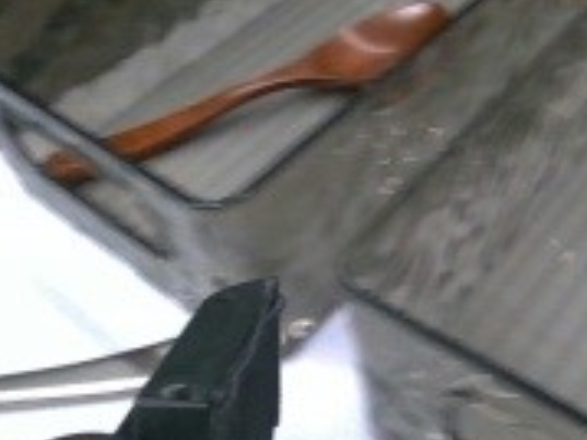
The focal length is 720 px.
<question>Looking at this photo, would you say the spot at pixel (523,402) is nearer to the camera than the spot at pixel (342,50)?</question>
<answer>Yep</answer>
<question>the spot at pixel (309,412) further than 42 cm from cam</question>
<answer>Nope</answer>
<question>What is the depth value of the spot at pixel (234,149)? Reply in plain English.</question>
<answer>Looks like 30.7 cm.</answer>
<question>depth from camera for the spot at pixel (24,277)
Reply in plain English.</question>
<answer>About 27.7 cm.</answer>
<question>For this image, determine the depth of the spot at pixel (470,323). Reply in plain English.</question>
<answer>Estimated at 23.2 cm.</answer>
